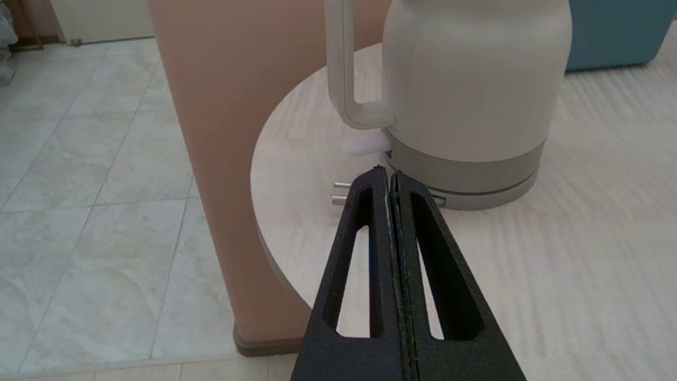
Prompt: How far does the camera sit from the spot at pixel (108, 121)?
[a] 9.005 m [b] 2.098 m [c] 4.346 m [d] 1.012 m
Response: [b] 2.098 m

Prompt: Guess how far the spot at pixel (266, 114) is from the lens.
[a] 2.279 m [b] 1.340 m [c] 0.788 m
Response: [c] 0.788 m

Prompt: Find the depth of the spot at pixel (595, 231).
[a] 0.230 m [b] 0.402 m
Response: [b] 0.402 m

Prompt: Less than 0.5 m from the camera: is that where the spot at pixel (47, 376) is?
[a] Yes [b] No
Response: [b] No

Prompt: Estimate depth: the spot at pixel (675, 336).
[a] 0.611 m [b] 2.293 m [c] 0.316 m [d] 1.184 m
Response: [c] 0.316 m

